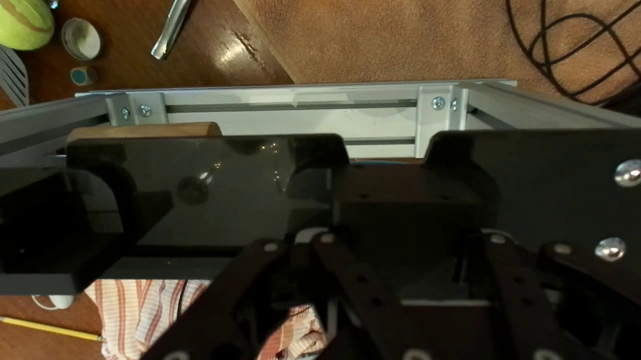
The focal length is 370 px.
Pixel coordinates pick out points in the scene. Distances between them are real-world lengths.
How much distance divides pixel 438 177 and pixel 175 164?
12.7 cm

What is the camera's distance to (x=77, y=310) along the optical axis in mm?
561

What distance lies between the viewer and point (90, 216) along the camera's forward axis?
183 millimetres

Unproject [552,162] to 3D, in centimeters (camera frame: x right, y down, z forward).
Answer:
(10.7, -0.9, 17.1)

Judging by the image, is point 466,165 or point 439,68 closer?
point 466,165

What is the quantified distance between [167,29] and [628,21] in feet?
1.62

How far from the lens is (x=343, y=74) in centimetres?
42.1

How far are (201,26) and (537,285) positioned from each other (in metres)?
0.43

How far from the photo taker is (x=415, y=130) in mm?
402

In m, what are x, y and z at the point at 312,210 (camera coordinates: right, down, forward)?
(-0.005, 0.015, 0.187)

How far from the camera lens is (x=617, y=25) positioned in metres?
0.39

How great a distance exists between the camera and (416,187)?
15.2cm

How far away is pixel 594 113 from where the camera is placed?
0.20 metres

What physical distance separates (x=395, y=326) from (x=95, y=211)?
0.17 metres

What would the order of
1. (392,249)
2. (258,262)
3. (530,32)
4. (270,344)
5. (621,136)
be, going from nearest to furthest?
(258,262)
(392,249)
(621,136)
(530,32)
(270,344)

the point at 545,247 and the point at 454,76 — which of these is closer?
the point at 545,247

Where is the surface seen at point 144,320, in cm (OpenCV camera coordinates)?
(-24.8, 19.4, 51.1)

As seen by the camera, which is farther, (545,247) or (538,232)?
(538,232)

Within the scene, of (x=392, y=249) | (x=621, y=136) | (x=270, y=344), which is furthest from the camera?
(x=270, y=344)

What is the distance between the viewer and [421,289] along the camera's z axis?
0.15 metres

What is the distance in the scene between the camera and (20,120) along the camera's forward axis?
26.8 cm

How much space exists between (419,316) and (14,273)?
6.48 inches

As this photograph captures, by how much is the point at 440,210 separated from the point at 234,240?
0.365 feet
